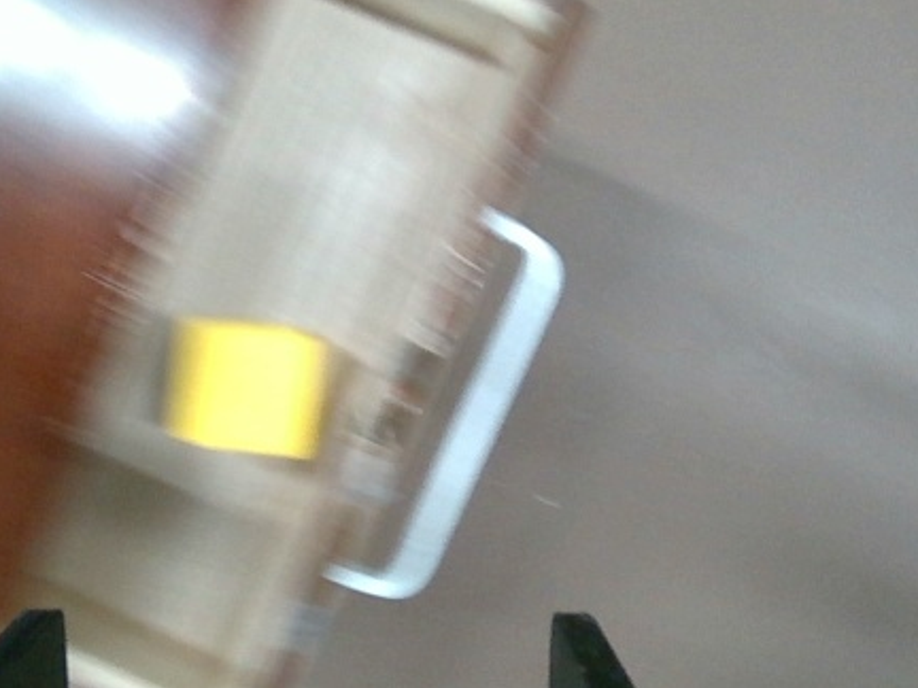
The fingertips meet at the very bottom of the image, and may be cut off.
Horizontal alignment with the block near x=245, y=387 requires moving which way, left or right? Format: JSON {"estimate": "left"}
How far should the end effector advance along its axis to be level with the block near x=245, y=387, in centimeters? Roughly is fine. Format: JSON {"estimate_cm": 18}
